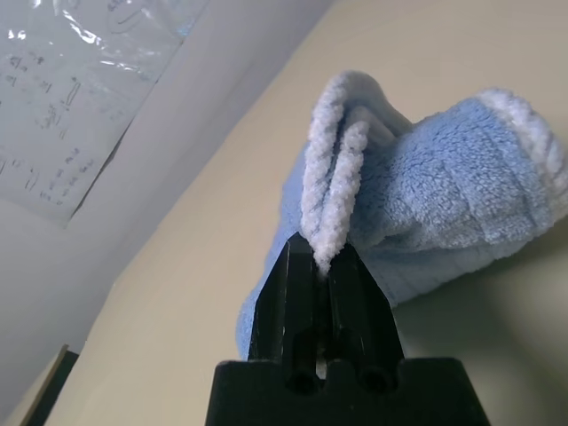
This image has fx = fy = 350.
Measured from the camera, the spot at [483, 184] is eleven centimetres away.
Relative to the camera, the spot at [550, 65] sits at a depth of twenty-four centimetres.
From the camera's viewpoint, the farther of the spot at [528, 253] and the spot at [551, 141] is the spot at [528, 253].
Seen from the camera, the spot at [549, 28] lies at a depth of twenty-six centimetres.
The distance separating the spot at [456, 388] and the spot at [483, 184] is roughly seven centimetres.
